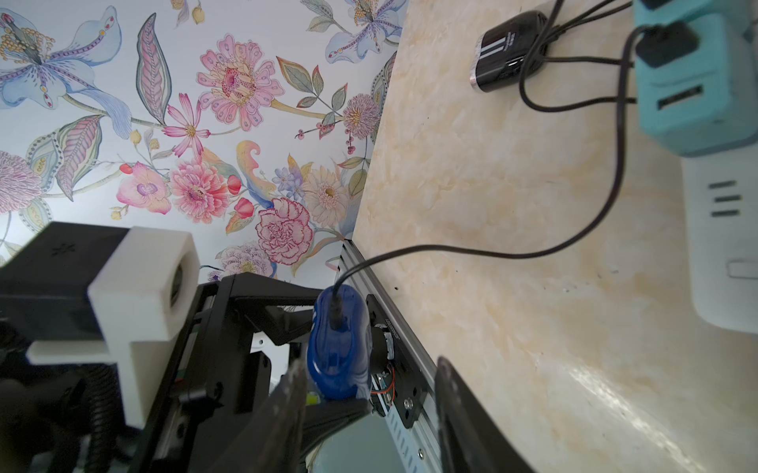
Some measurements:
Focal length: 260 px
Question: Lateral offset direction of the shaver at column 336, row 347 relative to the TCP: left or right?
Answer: Left.

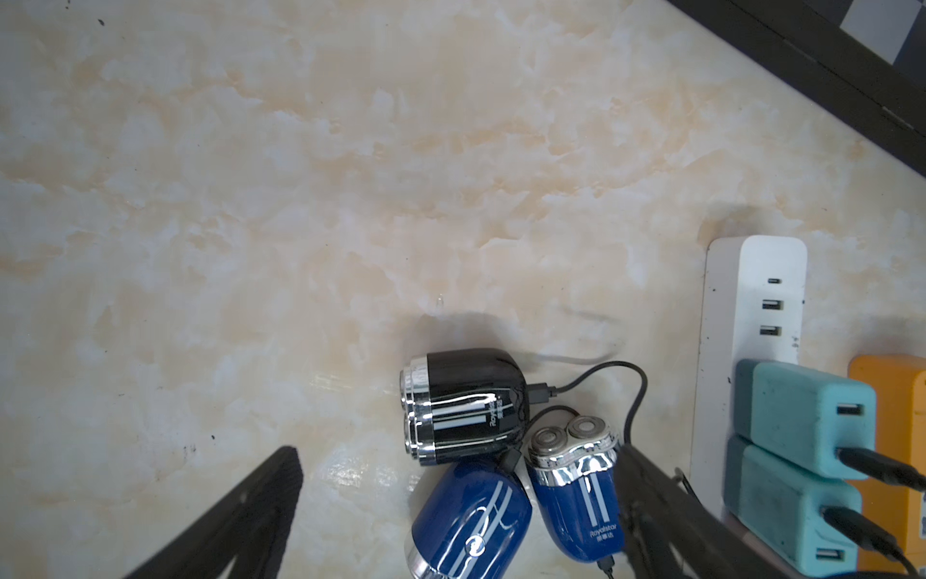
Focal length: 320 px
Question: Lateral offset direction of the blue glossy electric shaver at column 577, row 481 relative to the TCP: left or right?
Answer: Right.

